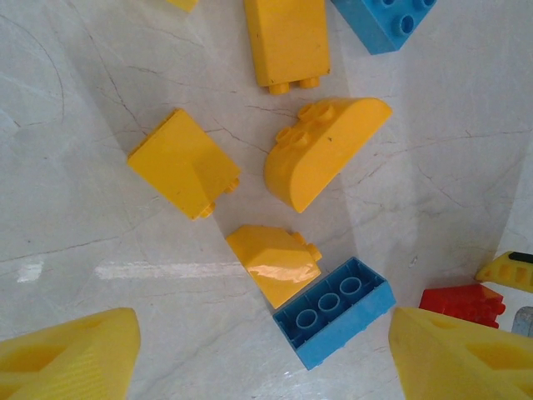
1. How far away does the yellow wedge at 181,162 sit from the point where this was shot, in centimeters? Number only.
13.7
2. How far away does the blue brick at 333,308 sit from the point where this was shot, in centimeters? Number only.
18.2
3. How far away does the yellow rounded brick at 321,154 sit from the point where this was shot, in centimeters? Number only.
14.1
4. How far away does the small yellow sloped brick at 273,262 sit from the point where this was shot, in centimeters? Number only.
14.8
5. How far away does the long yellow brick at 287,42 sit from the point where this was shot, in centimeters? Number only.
13.8
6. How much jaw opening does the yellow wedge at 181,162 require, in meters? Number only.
0.039
